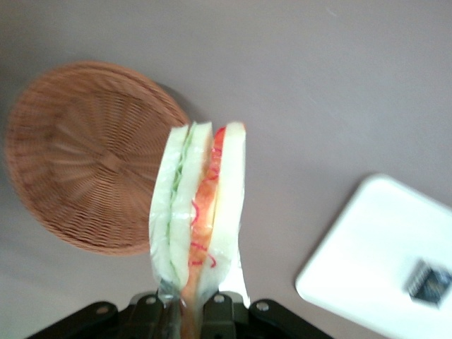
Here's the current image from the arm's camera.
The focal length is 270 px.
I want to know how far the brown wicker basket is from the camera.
16.9 in
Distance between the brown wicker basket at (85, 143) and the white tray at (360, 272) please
20.4 in
